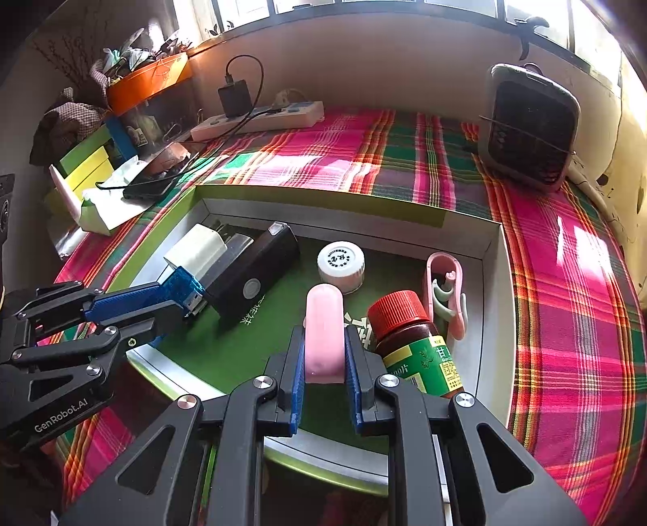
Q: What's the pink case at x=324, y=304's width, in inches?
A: 0.7 in.
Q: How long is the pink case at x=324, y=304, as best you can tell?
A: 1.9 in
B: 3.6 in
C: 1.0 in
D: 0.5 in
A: A
